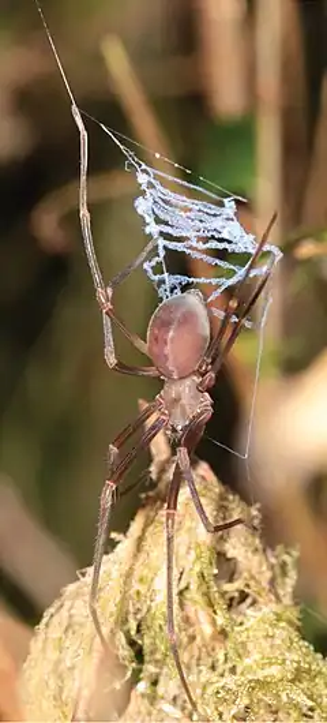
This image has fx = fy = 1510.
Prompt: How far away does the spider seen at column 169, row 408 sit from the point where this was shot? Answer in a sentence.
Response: The distance from the camera to the spider seen at column 169, row 408 is 136 mm.

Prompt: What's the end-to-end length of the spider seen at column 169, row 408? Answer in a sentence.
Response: The true length of the spider seen at column 169, row 408, not its pixel size, is 55 mm.

